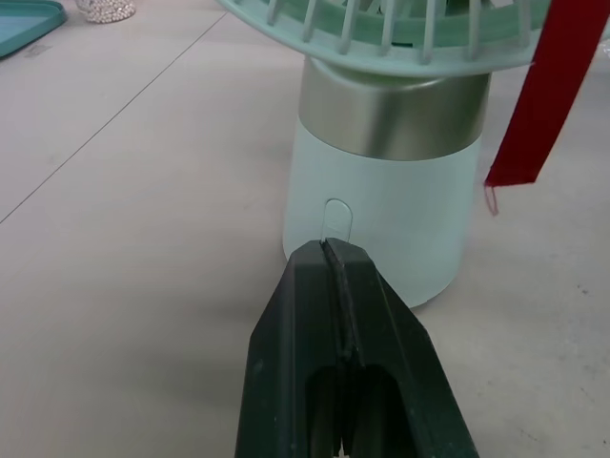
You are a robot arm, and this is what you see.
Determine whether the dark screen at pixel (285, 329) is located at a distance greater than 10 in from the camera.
not found
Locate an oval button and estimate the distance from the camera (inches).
(335, 217), 5 in
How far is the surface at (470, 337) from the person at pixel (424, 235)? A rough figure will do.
not in this picture
